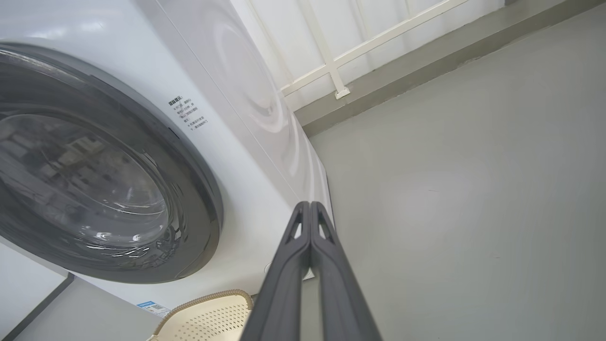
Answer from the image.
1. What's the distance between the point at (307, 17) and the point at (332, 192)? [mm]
~685 millimetres
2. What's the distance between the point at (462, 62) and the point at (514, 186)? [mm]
~647 millimetres
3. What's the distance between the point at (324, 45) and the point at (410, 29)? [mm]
~363 millimetres
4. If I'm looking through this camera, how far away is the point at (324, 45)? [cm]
I'd estimate 94.1 centimetres.
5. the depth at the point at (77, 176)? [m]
Maybe 0.396 metres.
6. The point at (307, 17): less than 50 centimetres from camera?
no
